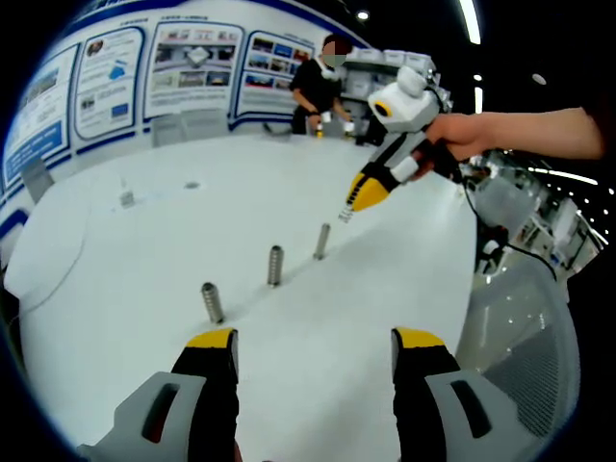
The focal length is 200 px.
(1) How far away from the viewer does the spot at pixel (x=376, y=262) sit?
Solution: Around 32.1cm
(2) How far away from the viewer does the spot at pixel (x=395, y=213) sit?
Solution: Around 50.0cm
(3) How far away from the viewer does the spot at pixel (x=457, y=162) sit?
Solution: Around 22.2cm
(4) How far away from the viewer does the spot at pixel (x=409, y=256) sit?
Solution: Around 35.3cm
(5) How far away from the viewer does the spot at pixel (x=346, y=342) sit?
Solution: Around 19.9cm
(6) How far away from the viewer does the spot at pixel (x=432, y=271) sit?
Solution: Around 32.7cm
